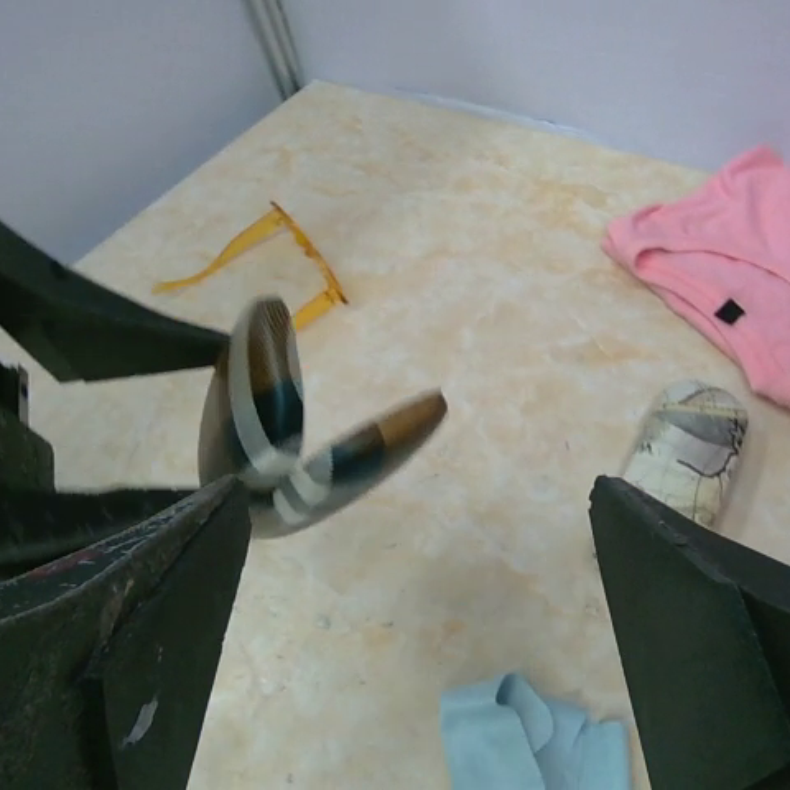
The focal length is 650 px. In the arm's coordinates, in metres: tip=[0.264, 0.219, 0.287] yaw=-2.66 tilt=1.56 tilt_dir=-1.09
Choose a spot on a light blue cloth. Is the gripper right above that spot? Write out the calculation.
Light blue cloth: pixel (512, 739)
Going straight down, the gripper lands at: (505, 736)
Error right in the image ≈ 0.004 m
Error up in the image ≈ -0.002 m
Image right, in the arm's axes = (cos(yaw), sin(yaw)) = (cos(-2.66), sin(-2.66)) = (-0.886, -0.463)
Image up, in the arm's axes = (-sin(yaw), cos(yaw)) = (0.463, -0.886)
Move = error right × image right + error up × image up = 0.004 × (-0.886, -0.463) + (-0.002) × (0.463, -0.886) = (-0.004, 0.000) m
Goal = tip + move = (0.264, 0.219) + (-0.004, 0.000) = (0.260, 0.219) m
Distance to move = √((-0.004)² + 0.000²) = 0.004 m
Lined up (within 0.02 m)? 0.004 < 0.02, so yes
